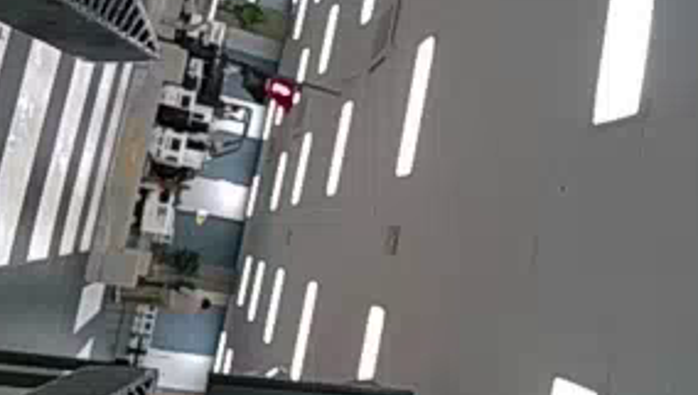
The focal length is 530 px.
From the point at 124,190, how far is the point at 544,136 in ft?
16.759

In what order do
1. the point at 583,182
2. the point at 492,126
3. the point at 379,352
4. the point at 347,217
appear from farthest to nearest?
1. the point at 347,217
2. the point at 379,352
3. the point at 492,126
4. the point at 583,182

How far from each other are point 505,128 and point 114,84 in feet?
12.412

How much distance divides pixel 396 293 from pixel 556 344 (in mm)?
1882

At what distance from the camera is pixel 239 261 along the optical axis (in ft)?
32.789

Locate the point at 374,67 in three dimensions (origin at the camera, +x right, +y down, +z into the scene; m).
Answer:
(0.292, -1.471, 6.053)

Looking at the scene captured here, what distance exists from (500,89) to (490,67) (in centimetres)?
25.2

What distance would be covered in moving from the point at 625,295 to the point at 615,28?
4.098 ft

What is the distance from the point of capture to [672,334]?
1847 millimetres

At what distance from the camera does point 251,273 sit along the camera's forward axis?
383.02 inches

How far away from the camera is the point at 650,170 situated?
6.899ft

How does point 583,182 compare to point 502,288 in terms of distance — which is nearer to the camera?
point 583,182

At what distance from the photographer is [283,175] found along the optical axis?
9.383m

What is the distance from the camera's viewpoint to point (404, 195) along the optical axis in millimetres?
4438

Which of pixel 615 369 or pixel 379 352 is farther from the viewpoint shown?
pixel 379 352

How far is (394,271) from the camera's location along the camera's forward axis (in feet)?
14.062

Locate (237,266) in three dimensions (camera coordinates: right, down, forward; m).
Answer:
(-2.098, 1.298, 9.979)

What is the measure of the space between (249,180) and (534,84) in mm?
7720

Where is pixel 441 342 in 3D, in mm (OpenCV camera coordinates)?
(585, 922, 3345)

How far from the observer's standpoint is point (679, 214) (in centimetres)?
193.1

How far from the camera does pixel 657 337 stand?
6.233 ft

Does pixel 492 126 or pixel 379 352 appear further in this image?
pixel 379 352

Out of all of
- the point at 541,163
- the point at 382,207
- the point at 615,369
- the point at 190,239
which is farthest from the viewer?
the point at 190,239
